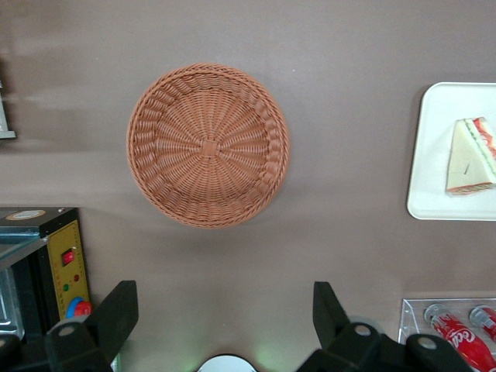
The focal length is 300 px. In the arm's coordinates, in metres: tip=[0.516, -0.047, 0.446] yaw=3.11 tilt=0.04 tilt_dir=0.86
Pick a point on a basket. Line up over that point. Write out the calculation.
Basket: at (209, 139)
Spot straight below the gripper: (248, 172)
Offset right in the image ~ -0.073 m
Offset up in the image ~ 0.066 m
Image right, in the arm's axes = (cos(yaw), sin(yaw)) = (cos(3.11), sin(3.11)) = (-1.000, 0.032)
Image up, in the arm's axes = (-sin(yaw), cos(yaw)) = (-0.032, -1.000)
Move = offset right * image right + offset up * image up = -0.073 * (-1.000, 0.032) + 0.066 * (-0.032, -1.000) = (0.071, -0.068) m
Target = tip + move = (0.516, -0.047) + (0.071, -0.068) = (0.587, -0.115) m
Length of the move = sqrt(0.071**2 + (-0.068)**2) = 0.098 m
Already lined up (within 0.02 m)? 0.098 >= 0.02, so no
